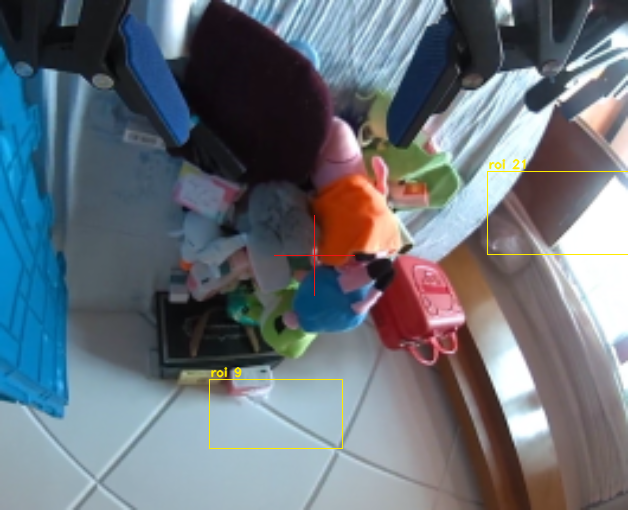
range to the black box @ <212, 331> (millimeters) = 611
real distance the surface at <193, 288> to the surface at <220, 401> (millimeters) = 324
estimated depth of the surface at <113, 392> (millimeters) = 511
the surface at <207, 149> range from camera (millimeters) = 296
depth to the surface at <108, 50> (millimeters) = 52
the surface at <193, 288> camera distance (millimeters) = 490
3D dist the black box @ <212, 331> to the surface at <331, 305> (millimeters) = 369
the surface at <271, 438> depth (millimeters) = 633
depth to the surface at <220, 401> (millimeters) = 634
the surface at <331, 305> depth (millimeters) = 348
